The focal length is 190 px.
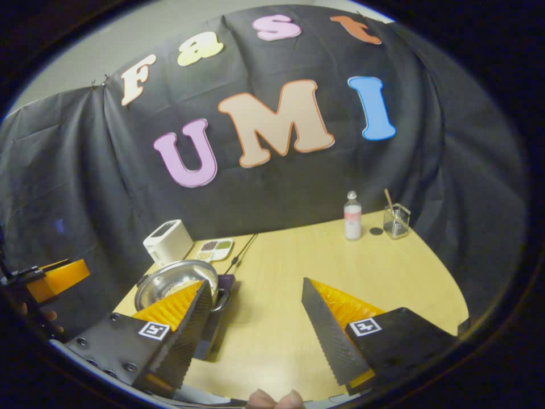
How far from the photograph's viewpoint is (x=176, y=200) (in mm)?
718

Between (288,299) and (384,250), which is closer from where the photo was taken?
(288,299)

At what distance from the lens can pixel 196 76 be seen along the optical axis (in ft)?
1.599

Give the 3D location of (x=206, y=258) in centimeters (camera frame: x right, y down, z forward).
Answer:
(-25.7, 24.0, 65.2)

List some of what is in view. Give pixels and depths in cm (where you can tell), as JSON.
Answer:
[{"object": "power cord", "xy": [242, 249]}, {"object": "bottle", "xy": [352, 216], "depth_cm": 56.8}, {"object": "glass holder", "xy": [396, 220]}]

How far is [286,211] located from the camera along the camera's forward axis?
2.458ft

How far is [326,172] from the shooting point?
660 mm

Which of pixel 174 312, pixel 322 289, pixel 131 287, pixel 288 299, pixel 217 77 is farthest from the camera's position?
pixel 131 287

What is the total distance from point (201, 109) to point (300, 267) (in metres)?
0.722

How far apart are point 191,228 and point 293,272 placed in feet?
1.722

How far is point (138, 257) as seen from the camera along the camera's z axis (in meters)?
0.741

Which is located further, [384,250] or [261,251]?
[261,251]

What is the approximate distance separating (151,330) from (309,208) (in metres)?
0.715

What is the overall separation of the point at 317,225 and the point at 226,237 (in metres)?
0.419

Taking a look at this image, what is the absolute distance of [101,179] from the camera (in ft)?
1.858

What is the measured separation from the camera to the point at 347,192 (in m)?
0.694

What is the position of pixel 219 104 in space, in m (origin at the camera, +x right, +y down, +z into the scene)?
(-0.183, -0.415, 0.552)

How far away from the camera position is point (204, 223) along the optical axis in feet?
2.549
